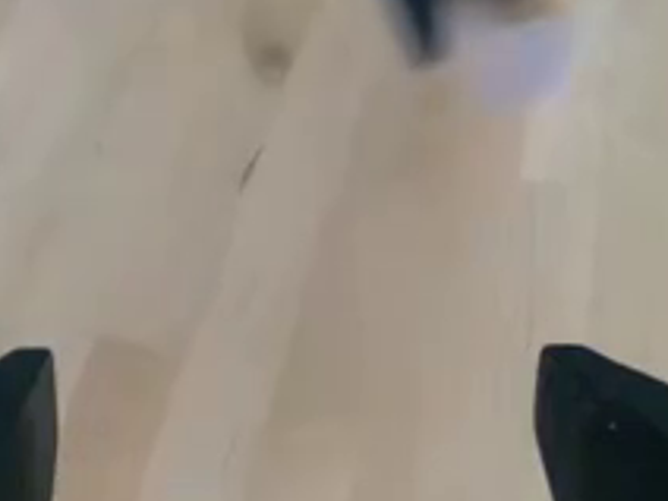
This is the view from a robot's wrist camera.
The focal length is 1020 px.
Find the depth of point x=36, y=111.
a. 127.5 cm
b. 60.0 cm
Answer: b.
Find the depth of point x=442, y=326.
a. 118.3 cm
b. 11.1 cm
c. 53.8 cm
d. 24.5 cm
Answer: c.
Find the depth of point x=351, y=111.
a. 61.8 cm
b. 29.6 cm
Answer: a.
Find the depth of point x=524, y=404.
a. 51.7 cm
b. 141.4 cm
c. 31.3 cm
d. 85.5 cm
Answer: a.
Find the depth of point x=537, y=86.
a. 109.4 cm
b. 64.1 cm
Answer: b.
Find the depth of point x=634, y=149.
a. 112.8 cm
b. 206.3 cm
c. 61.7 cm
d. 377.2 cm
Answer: c.
